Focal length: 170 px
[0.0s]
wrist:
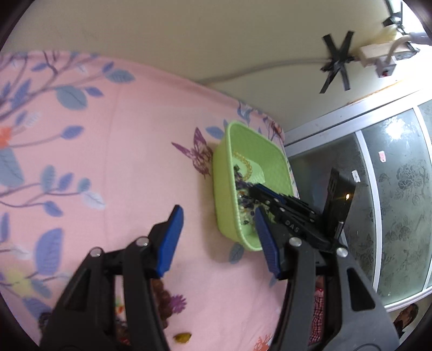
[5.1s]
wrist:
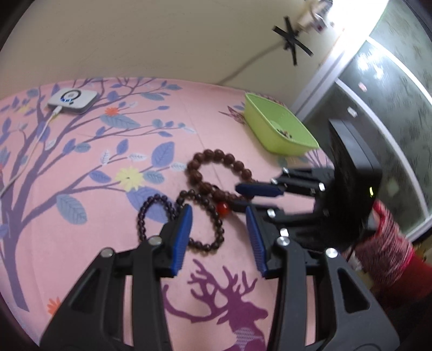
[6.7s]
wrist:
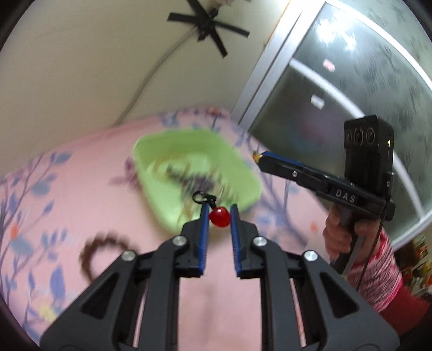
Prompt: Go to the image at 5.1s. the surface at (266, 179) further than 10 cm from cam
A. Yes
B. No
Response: A. Yes

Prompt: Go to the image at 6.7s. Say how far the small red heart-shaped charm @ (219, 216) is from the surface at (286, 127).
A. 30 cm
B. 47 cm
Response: B. 47 cm

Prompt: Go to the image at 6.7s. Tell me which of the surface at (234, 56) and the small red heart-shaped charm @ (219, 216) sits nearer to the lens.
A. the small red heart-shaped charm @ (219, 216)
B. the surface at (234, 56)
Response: A. the small red heart-shaped charm @ (219, 216)

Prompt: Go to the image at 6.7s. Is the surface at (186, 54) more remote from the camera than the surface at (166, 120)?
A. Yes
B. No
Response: B. No

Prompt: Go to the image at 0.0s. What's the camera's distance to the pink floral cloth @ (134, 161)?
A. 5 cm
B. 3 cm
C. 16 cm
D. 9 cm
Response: C. 16 cm

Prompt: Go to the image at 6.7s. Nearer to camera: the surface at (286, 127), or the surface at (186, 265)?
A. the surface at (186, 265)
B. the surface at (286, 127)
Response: A. the surface at (186, 265)

